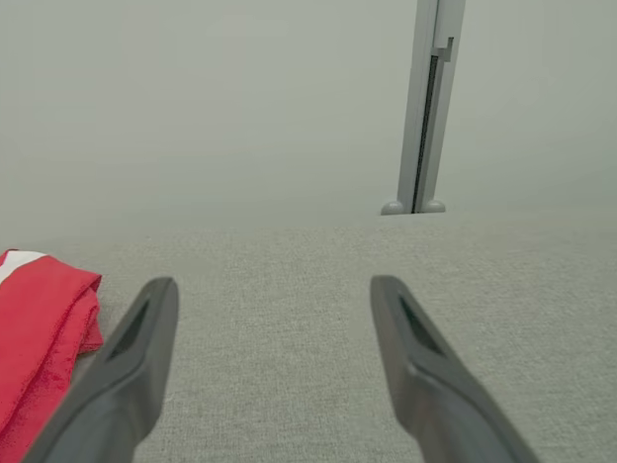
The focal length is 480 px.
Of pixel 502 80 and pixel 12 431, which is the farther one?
pixel 502 80

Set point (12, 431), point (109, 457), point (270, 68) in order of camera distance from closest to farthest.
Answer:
point (109, 457) → point (12, 431) → point (270, 68)

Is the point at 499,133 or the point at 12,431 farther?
the point at 499,133

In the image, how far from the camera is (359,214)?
852 mm

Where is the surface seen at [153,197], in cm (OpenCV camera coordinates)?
(-26.0, -5.6, 80.5)

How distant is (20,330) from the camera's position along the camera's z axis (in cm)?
27.5

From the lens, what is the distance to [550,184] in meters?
0.872

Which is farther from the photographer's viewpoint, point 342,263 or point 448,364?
point 342,263

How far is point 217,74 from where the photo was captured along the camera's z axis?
72.8 centimetres

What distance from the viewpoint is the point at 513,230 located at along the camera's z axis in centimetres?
46.4

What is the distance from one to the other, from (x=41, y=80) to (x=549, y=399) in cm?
75.4

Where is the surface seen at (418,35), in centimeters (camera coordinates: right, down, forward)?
(16.2, -28.9, 73.8)

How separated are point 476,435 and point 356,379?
0.730 feet

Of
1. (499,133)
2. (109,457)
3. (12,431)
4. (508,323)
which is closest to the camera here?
(109,457)

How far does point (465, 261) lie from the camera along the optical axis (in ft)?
1.323

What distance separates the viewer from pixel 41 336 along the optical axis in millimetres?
272

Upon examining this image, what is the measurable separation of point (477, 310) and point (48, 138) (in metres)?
0.688

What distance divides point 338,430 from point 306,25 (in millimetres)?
613

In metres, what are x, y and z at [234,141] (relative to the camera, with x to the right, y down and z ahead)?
(-0.118, -0.141, 0.777)

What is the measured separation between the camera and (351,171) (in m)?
0.824

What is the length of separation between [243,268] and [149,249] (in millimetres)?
100

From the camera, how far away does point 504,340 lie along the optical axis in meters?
0.311

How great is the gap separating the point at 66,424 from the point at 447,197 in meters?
0.851
